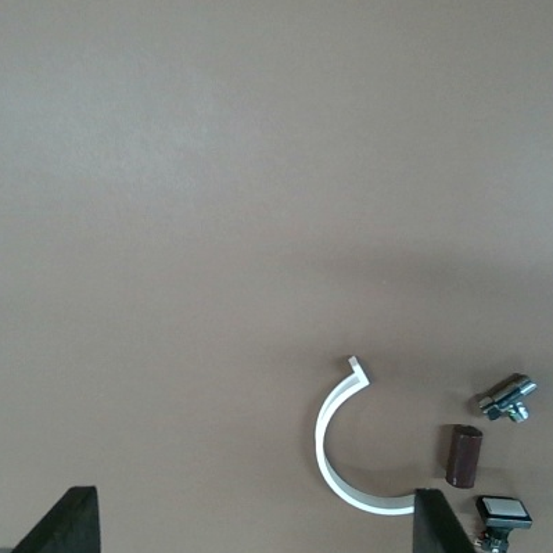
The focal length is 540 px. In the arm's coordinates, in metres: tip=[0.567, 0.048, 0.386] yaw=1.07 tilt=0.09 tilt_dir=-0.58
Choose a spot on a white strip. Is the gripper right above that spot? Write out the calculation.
White strip: at (355, 383)
Spot straight below the gripper: (282, 309)
Error right in the image ≈ 0.073 m
Error up in the image ≈ -0.074 m
Image right, in the arm's axes = (cos(yaw), sin(yaw)) = (cos(1.07), sin(1.07)) = (0.480, 0.877)
Image up, in the arm's axes = (-sin(yaw), cos(yaw)) = (-0.877, 0.480)
Move = error right × image right + error up × image up = 0.073 × (0.480, 0.877) + (-0.074) × (-0.877, 0.480) = (0.100, 0.029) m
Goal = tip + move = (0.567, 0.048) + (0.100, 0.029) = (0.667, 0.077) m
Length of the move = √(0.100² + 0.029²) = 0.104 m
Lined up (within 0.02 m)? 0.104 ≥ 0.02, so no
